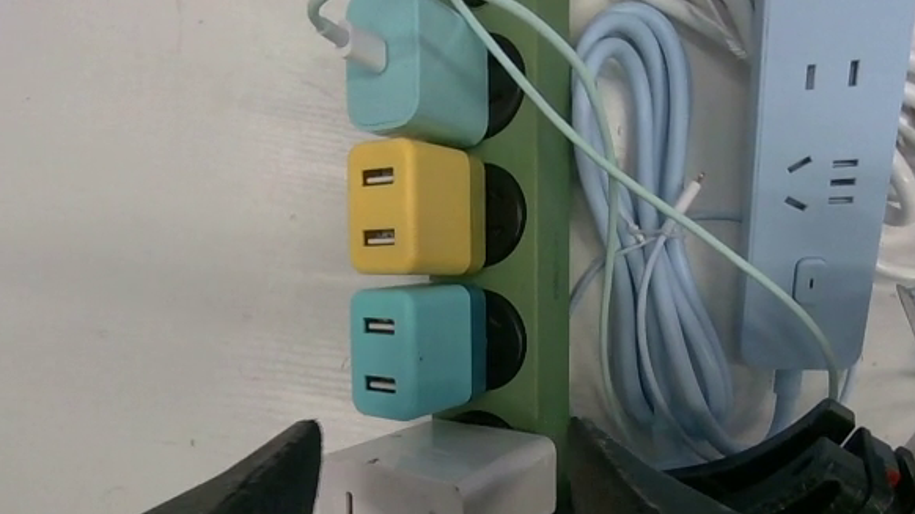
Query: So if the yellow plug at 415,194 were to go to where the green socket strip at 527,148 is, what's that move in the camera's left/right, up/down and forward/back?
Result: 1.3 inches to the right; 0.7 inches up; 0.8 inches forward
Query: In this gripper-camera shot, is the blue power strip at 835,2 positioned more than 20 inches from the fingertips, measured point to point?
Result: no
